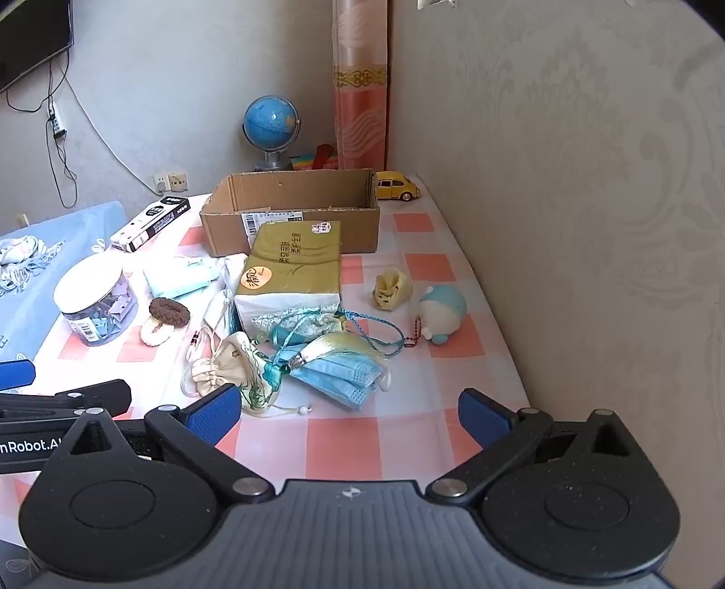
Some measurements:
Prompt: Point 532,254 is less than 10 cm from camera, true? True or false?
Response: false

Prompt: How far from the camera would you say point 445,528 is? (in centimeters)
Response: 4.5 cm

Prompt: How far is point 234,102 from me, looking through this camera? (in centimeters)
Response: 110.9 cm

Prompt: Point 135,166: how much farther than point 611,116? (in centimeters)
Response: 106.4 cm

